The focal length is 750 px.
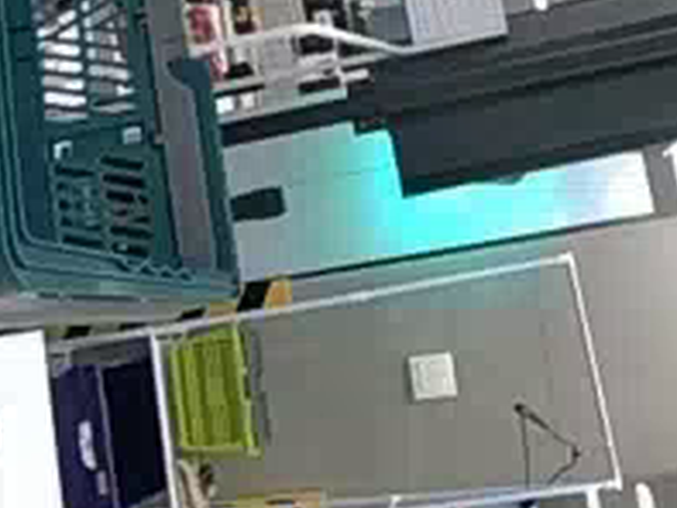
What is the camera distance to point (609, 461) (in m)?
2.042

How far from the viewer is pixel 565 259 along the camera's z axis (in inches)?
79.30

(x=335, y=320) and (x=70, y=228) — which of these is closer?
(x=70, y=228)

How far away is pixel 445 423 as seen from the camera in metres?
2.181

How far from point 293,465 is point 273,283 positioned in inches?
21.36

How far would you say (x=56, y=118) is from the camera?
55.5 cm

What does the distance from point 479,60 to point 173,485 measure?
1263mm

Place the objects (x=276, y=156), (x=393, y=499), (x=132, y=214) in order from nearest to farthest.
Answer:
1. (x=132, y=214)
2. (x=393, y=499)
3. (x=276, y=156)

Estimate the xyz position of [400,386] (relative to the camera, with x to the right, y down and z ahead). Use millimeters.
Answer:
(175, 383, 2206)

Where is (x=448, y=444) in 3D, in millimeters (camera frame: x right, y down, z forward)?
(308, 542, 2175)

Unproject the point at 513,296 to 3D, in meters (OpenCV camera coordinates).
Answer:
(0.498, 0.121, 2.189)

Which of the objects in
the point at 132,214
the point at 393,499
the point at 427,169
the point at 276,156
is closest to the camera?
the point at 132,214

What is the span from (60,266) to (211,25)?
1.446 meters

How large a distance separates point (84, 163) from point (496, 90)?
110.0cm

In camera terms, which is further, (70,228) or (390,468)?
(390,468)

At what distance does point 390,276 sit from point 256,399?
1.760ft

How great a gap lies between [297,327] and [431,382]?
1.394 feet

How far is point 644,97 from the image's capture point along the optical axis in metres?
1.515

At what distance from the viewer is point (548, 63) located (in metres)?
1.460

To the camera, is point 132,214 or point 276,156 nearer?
point 132,214

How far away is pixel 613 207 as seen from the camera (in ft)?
7.280

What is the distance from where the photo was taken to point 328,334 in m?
2.249

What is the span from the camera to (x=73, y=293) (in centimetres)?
27.9
